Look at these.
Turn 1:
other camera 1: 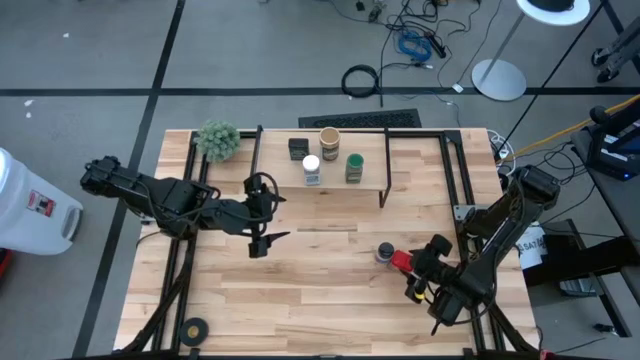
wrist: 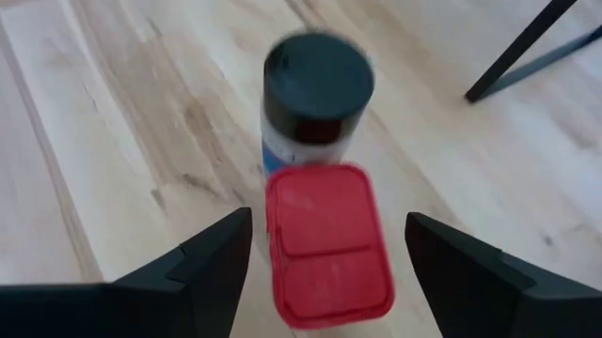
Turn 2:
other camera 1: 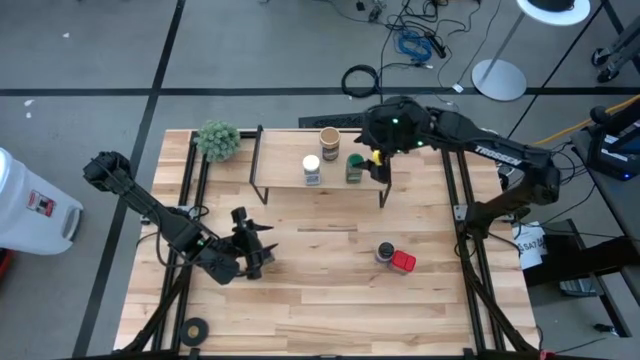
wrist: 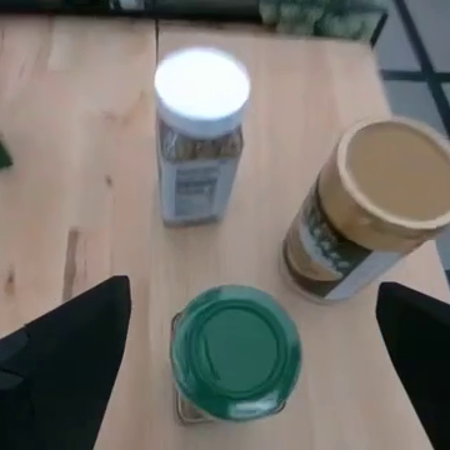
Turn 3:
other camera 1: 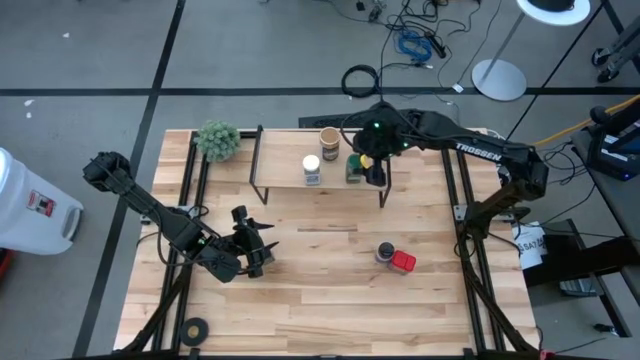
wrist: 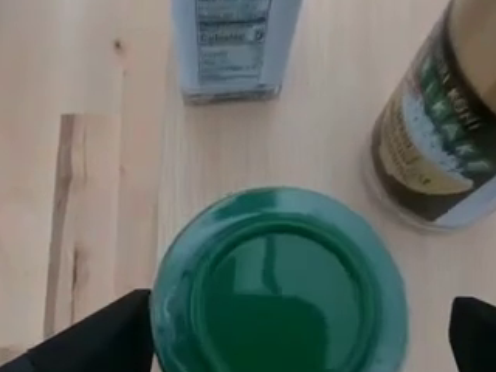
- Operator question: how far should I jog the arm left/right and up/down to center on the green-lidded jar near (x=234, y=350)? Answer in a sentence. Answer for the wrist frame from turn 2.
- To center the green-lidded jar near (x=234, y=350) on the tool axis, the gripper moves 0.005 m to the left and 0.030 m down.
